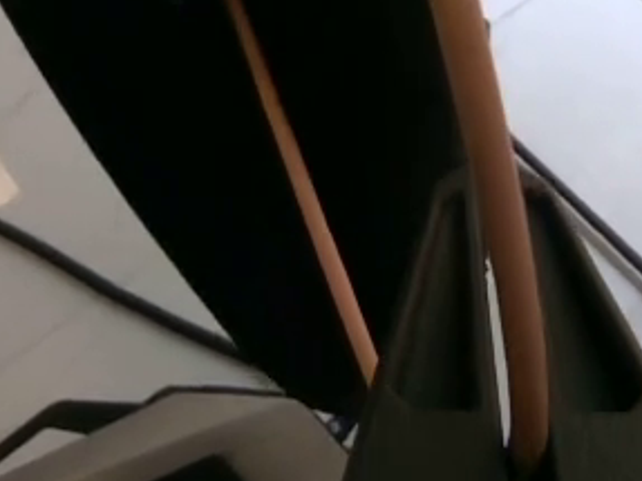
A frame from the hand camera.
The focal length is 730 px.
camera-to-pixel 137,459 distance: 789 mm
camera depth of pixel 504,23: 1220 mm
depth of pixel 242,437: 786 mm
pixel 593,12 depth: 1216 mm
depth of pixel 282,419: 792 mm
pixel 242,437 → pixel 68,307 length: 420 mm
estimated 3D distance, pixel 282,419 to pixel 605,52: 842 mm
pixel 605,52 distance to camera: 1190 mm
